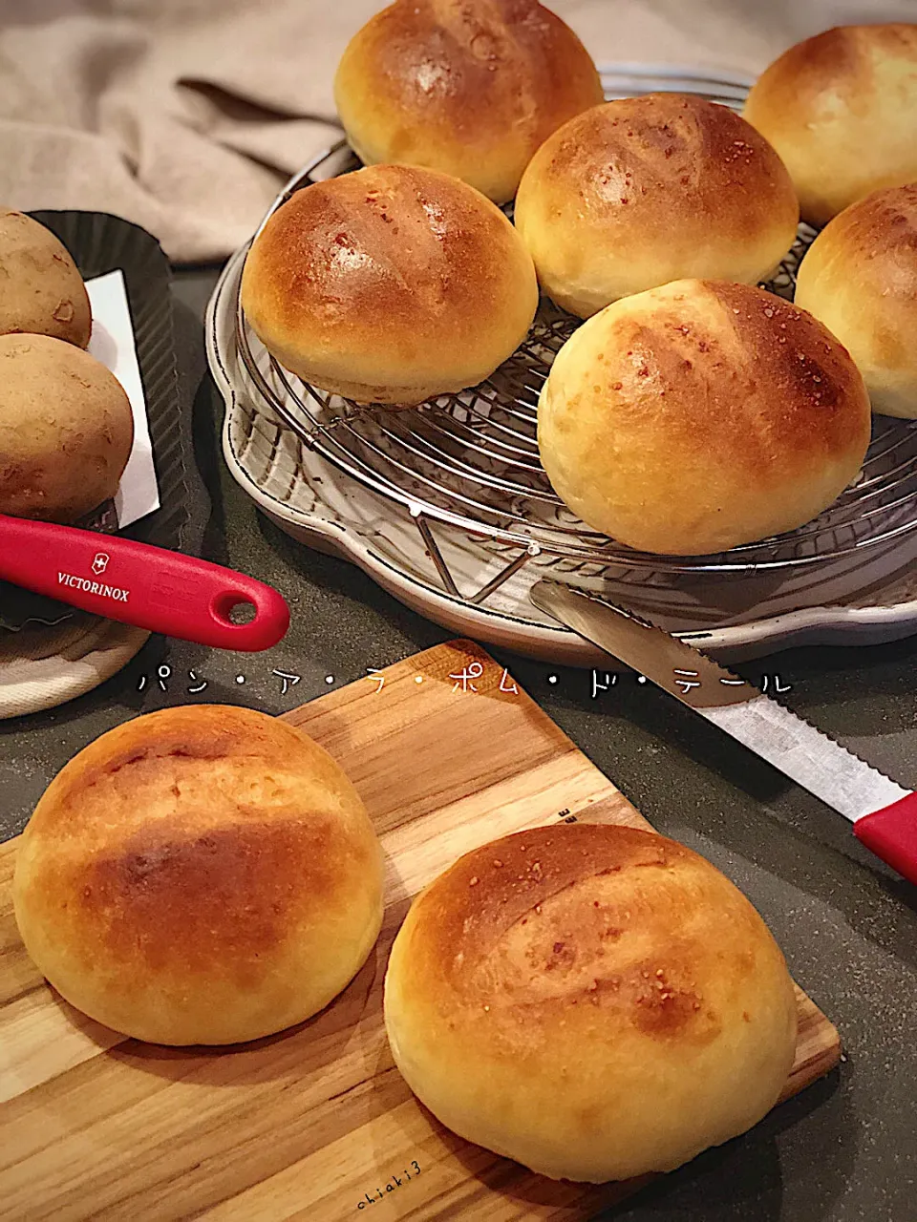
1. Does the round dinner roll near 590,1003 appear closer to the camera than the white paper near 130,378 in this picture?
yes
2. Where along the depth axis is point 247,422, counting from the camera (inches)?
22.6 in
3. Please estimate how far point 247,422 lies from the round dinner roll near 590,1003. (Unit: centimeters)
23.8 cm
